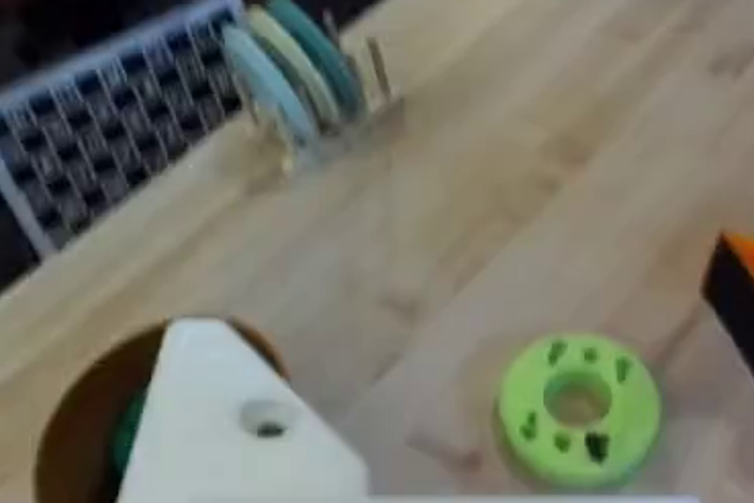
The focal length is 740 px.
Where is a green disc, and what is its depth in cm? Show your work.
Location: (583, 452)
Edge pixels: (497, 412), (661, 412)
Apparent size = 661 - 497 = 164 px
Real size ≈ 8.9 cm
Distance from the camera = focal length × real size / apparent size = 740 × 8.9 / 164 = 40.2 cm
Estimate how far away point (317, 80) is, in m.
0.595
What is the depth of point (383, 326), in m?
0.517
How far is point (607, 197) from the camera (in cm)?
55.2
